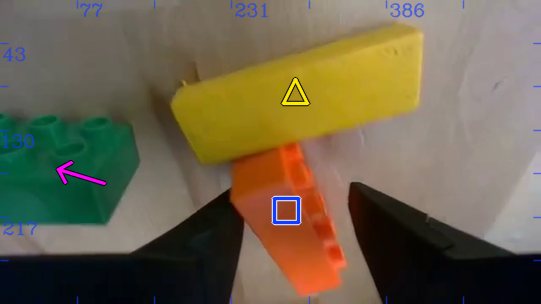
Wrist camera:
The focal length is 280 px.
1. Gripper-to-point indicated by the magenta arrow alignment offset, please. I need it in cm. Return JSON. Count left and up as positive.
{"left_cm": 7.4, "up_cm": 2.3}
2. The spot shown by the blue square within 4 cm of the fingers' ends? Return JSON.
{"value": true}
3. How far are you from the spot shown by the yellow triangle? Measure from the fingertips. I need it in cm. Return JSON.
{"value_cm": 4.5}
